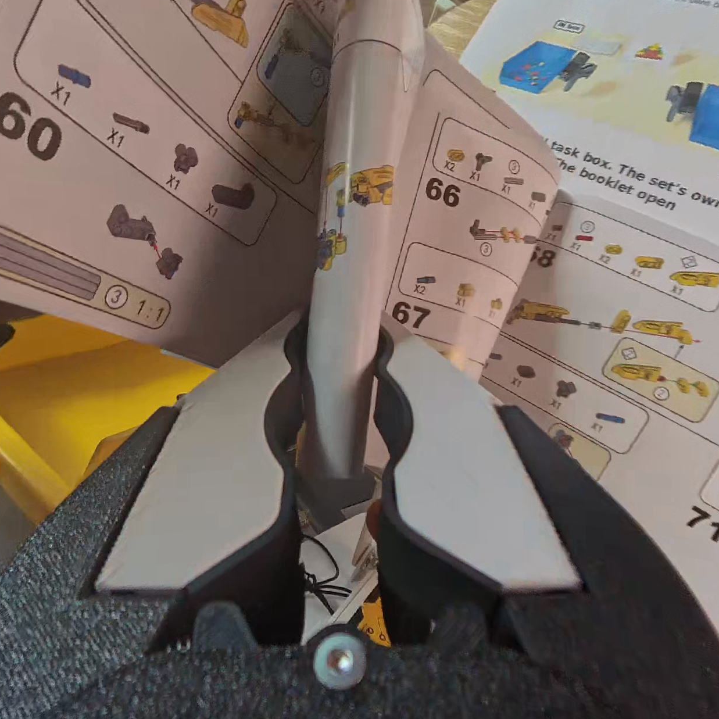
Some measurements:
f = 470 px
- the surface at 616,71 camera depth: 8.3 inches
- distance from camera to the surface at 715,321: 6.8 inches
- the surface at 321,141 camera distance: 5.7 inches
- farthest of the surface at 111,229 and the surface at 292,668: the surface at 111,229
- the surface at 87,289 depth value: 4.5 inches
